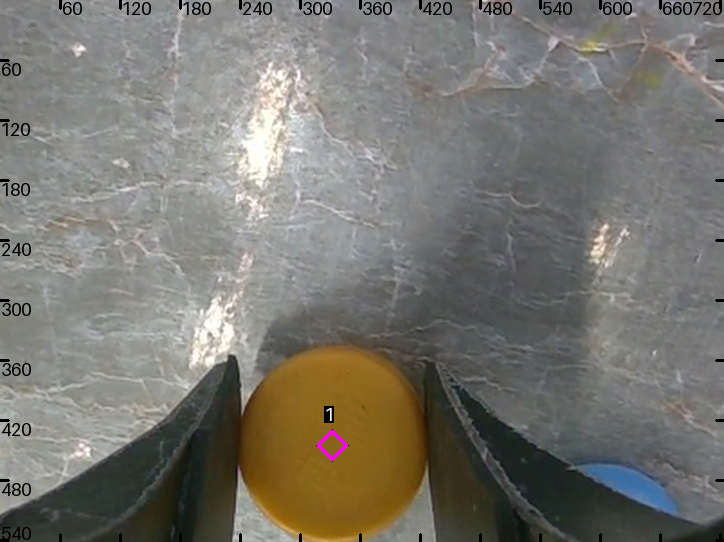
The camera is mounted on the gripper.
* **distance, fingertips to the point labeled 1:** 0.6 in.
